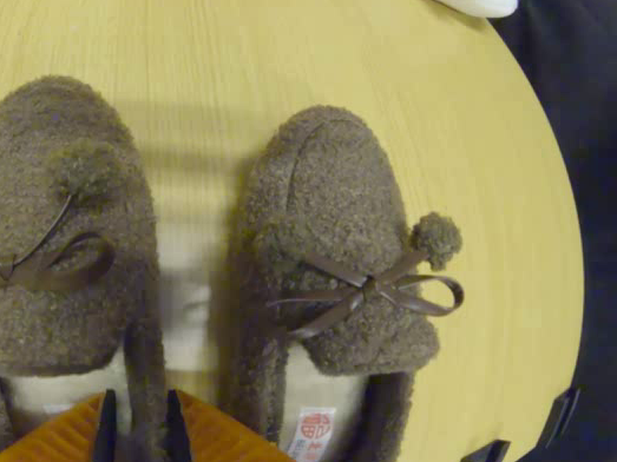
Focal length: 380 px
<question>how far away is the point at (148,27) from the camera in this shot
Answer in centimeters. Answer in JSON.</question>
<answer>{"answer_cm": 20.6}</answer>
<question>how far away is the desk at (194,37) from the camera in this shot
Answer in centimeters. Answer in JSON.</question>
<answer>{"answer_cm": 22.1}</answer>
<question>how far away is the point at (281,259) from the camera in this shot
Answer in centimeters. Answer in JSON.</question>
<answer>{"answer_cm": 13.7}</answer>
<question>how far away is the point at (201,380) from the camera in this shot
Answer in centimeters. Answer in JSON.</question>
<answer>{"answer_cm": 17.4}</answer>
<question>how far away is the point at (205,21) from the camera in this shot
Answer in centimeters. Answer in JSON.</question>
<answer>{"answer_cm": 22.9}</answer>
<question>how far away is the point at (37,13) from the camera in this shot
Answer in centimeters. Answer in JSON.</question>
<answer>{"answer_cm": 17.0}</answer>
